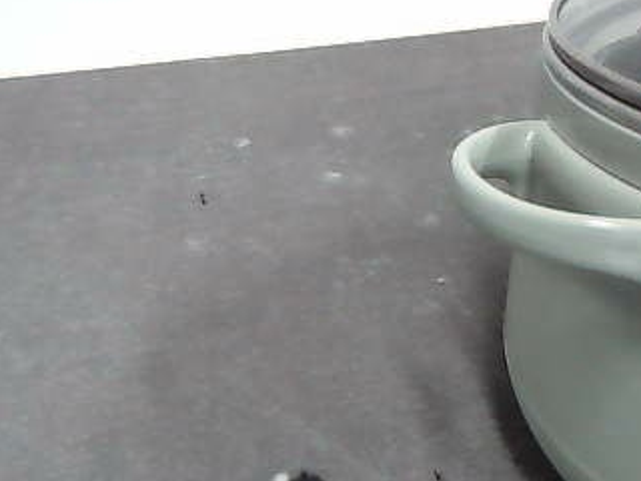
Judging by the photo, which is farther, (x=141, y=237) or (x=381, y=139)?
(x=381, y=139)

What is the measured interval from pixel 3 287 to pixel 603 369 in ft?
0.999

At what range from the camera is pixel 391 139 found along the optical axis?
22.84 inches

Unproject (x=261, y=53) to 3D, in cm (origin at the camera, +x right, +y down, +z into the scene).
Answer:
(-4.9, -15.3, 76.4)

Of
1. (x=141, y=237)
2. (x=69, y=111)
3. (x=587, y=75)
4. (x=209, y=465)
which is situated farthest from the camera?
(x=69, y=111)

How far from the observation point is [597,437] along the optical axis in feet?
0.800

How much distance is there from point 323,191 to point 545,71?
262 mm

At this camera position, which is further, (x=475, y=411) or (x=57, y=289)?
(x=57, y=289)

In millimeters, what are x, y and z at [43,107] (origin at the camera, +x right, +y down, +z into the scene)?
(-202, -96, 671)

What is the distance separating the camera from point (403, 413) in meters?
0.337

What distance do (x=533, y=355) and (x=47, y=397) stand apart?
194 millimetres

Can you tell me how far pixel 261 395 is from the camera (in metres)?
0.352

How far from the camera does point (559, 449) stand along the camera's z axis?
264 millimetres

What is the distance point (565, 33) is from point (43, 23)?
0.547 metres

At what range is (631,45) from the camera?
0.309 m

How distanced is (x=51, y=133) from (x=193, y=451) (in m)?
0.360

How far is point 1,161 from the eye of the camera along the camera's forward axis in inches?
22.89

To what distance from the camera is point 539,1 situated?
800 millimetres

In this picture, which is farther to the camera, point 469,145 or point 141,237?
point 141,237

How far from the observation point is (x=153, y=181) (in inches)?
21.32

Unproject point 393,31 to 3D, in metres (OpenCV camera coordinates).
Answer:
(0.061, -0.175, 0.787)

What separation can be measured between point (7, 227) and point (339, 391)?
9.41 inches

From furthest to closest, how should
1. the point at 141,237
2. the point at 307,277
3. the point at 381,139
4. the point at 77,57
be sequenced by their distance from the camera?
the point at 77,57 > the point at 381,139 > the point at 141,237 > the point at 307,277
